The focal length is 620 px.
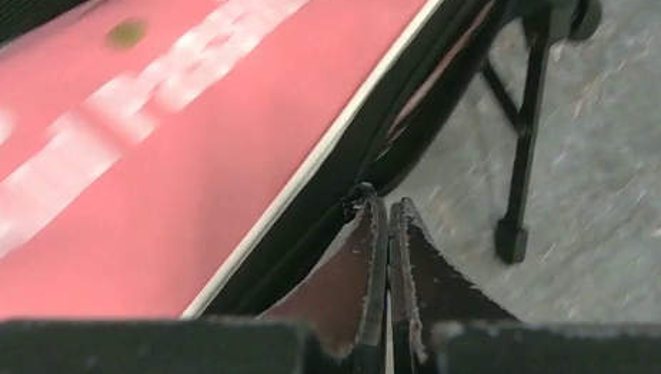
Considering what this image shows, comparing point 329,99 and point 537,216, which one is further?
point 537,216

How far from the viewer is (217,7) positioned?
191 millimetres

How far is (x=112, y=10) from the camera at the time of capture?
0.20 m

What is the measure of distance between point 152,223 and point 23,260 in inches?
1.29

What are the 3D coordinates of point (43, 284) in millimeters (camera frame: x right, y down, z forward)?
(-71, 24, 164)

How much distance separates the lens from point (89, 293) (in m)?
0.16

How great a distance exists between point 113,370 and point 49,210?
0.493 feet

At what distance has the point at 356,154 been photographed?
0.17 meters

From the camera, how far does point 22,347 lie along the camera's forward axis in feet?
0.12

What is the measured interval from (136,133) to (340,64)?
2.36 inches

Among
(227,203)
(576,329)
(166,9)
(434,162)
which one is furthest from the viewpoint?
(434,162)

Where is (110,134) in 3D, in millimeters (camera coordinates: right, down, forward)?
(-61, -15, 178)

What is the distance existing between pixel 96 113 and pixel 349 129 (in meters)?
0.07

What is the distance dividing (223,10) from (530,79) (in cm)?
12.8

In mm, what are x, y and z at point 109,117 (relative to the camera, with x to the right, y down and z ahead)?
(-62, -20, 181)

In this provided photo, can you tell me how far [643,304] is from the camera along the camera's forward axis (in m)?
0.32

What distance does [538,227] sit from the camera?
0.978 feet

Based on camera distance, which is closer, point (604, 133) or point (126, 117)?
point (126, 117)

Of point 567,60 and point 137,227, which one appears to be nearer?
point 137,227

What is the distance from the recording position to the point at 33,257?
16.7cm

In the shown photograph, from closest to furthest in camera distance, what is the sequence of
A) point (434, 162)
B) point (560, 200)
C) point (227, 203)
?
point (227, 203) < point (434, 162) < point (560, 200)

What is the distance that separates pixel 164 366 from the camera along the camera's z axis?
0.04m

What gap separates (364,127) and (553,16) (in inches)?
4.07
